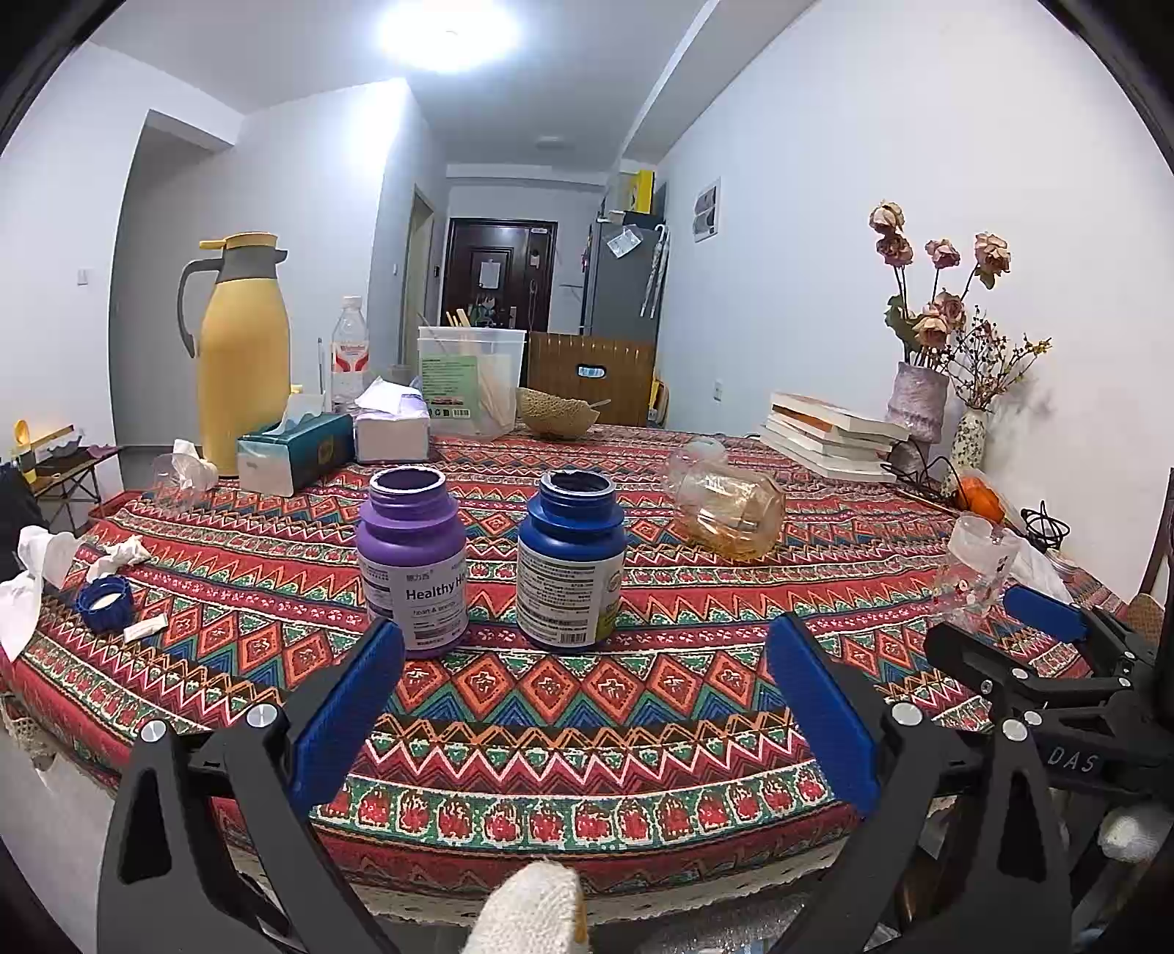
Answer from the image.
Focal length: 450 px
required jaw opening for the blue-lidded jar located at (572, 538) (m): 0.057
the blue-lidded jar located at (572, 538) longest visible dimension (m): 0.108
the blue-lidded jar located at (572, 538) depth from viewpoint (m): 0.237
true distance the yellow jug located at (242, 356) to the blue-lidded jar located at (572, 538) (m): 0.475
